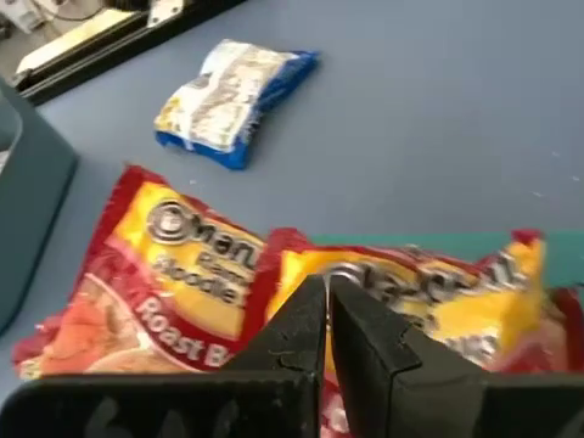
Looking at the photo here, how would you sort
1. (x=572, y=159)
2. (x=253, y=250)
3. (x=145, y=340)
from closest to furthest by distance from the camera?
(x=145, y=340)
(x=253, y=250)
(x=572, y=159)

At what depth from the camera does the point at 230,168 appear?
0.344m

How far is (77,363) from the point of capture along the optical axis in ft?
0.521

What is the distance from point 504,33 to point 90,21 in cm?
61.8

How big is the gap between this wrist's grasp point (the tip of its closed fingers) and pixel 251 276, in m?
0.069

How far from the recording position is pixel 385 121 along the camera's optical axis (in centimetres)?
30.6

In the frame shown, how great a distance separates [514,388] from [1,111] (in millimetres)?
550

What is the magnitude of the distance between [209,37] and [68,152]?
213 millimetres

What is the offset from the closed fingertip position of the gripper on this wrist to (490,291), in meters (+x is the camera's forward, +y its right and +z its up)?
(0.020, 0.056, -0.004)

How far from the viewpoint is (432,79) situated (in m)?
0.307

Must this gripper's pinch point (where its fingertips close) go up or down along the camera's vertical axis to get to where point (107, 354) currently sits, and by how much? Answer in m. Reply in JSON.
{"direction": "down", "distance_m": 0.035}

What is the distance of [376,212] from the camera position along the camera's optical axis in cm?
27.0

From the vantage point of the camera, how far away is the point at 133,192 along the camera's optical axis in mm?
188

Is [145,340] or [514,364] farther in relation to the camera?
[145,340]

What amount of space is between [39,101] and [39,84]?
0.025 metres

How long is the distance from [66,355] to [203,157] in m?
0.239

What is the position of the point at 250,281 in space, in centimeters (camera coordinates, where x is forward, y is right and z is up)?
(17.2, -1.8, -2.7)

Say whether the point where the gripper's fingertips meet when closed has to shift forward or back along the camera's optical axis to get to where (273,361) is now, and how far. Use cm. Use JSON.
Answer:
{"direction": "back", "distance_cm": 4.9}

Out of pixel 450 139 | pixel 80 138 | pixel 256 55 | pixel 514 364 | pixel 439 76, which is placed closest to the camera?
pixel 514 364

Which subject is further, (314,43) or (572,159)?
(314,43)

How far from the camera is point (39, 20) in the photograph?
3156mm

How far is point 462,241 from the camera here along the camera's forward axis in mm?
236

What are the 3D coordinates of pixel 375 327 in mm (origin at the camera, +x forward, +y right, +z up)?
(73, 15, -20)

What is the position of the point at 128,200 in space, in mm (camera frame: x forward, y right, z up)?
(187, -78, 9)

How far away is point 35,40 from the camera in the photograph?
10.094 ft

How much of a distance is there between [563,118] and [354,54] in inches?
7.06

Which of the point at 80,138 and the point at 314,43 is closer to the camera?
the point at 314,43
